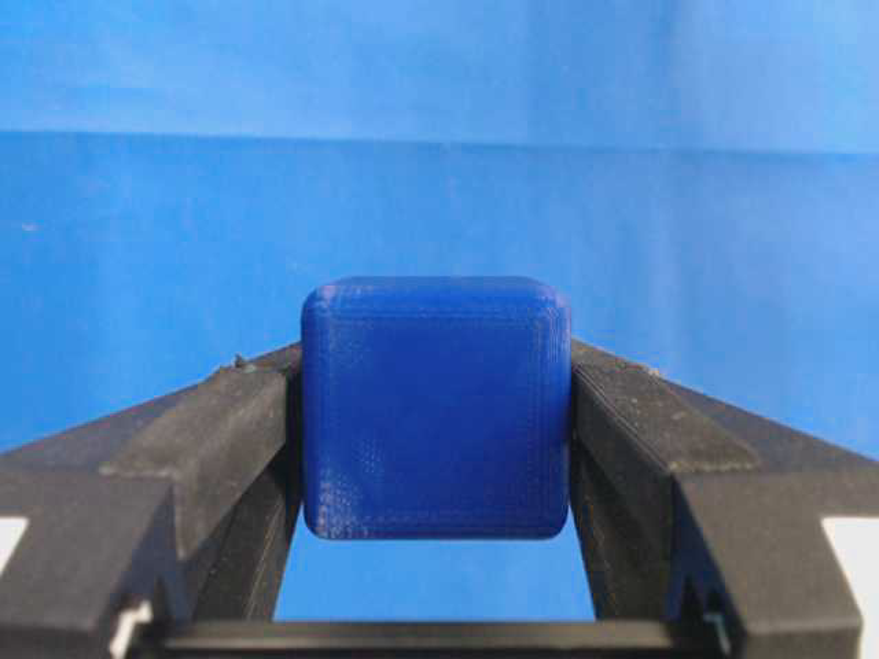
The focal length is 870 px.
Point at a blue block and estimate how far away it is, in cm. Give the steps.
Position in the image: (436, 407)
Edges: (301, 408), (570, 408)
Size in pixels = 570 − 301 = 269 px
Actual size ≈ 4.1 cm
Depth = focal length × actual size / size in pixels = 870 × 4.1 / 269 = 13.3 cm
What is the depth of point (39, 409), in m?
0.334
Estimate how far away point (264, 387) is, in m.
0.128
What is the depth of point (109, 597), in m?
0.090
